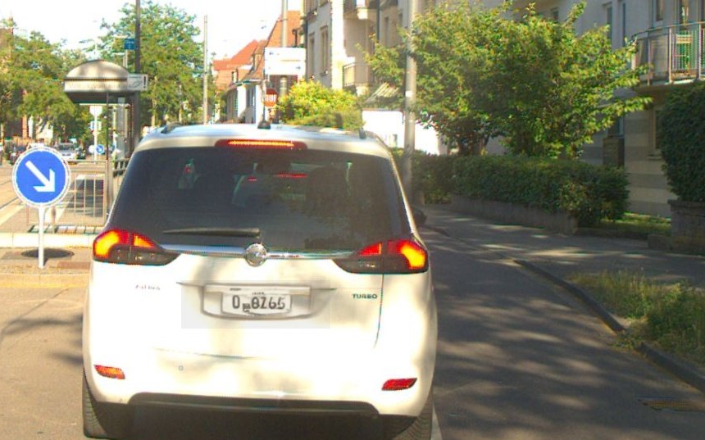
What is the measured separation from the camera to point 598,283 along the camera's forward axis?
15.1m

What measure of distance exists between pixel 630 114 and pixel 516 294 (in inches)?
720

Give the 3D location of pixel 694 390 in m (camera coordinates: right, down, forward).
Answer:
(2.32, 1.10, 9.47)

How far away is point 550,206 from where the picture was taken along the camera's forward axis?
2516 centimetres

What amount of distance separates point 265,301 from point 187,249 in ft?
1.53

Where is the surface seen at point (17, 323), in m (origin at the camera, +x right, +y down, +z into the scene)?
(-2.85, 0.85, 11.13)

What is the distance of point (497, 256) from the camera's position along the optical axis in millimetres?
20005

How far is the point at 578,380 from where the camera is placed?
953cm

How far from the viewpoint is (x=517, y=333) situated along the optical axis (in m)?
11.9

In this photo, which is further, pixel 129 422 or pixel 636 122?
pixel 636 122

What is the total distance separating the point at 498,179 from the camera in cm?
2806

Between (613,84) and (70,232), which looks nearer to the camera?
(70,232)

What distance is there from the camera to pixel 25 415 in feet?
24.2

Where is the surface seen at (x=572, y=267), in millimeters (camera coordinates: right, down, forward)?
(2729, 555, 17062)

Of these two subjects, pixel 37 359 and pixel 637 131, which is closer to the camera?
pixel 37 359

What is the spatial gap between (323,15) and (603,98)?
136ft

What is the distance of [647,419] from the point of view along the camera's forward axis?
8.21 m

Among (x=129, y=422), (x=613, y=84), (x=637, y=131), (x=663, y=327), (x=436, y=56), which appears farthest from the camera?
(x=436, y=56)

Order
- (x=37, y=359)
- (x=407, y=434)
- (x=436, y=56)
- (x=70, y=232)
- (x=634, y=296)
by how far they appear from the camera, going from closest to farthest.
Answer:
1. (x=407, y=434)
2. (x=37, y=359)
3. (x=634, y=296)
4. (x=70, y=232)
5. (x=436, y=56)

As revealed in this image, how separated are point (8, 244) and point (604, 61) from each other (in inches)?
600

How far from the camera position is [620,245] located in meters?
20.9

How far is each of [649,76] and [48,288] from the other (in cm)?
1995

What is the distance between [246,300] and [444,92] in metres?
29.2
